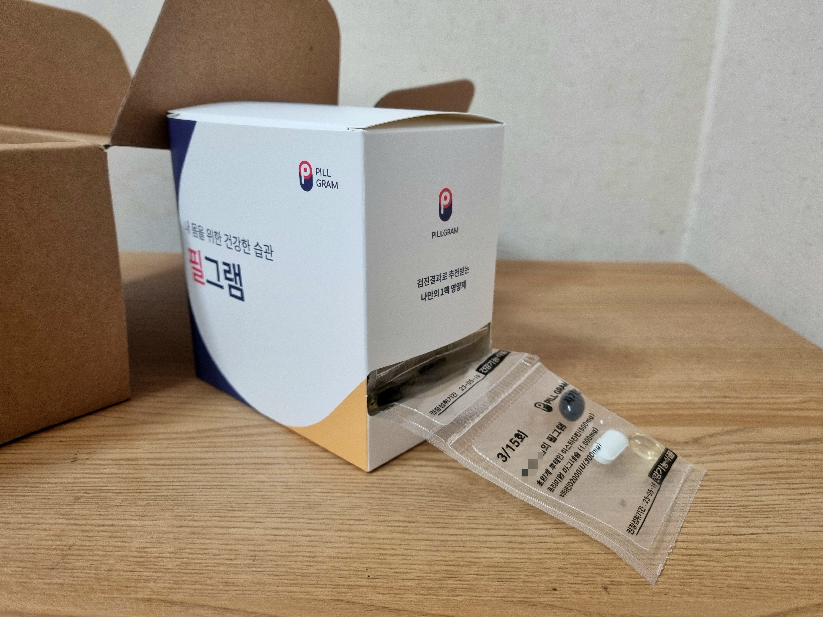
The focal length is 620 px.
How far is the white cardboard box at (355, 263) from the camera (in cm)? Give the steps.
Edges: (362, 106), (362, 469)
Actual span ≈ 15.6 cm
Span in the image = 469 − 106 = 363 px
Depth = focal length × actual span ÷ span in the image = 620 × 15.6 ÷ 363 = 26.6 cm
